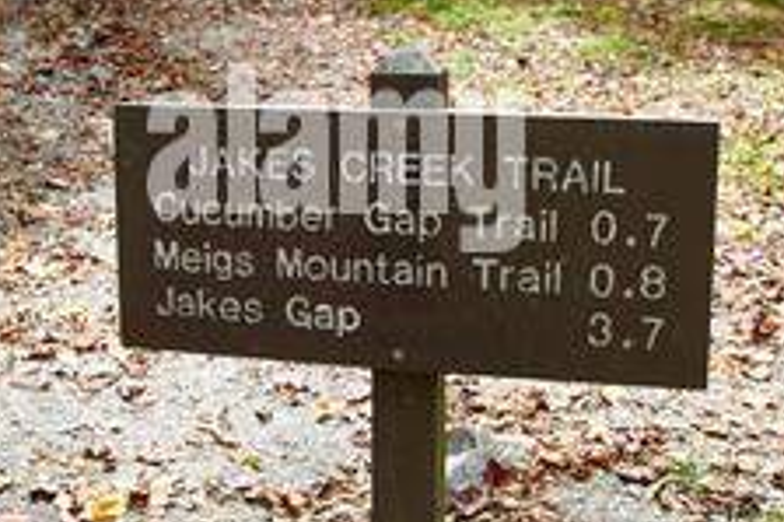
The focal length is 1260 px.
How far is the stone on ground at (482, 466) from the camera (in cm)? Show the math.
Endpoints: (445, 453), (531, 453)
Real size ≈ 30.8 cm
Size in pixels = 531 - 445 = 86 px
Depth = focal length * real size / size in pixels = 1260 * 30.8 / 86 = 451.3 cm
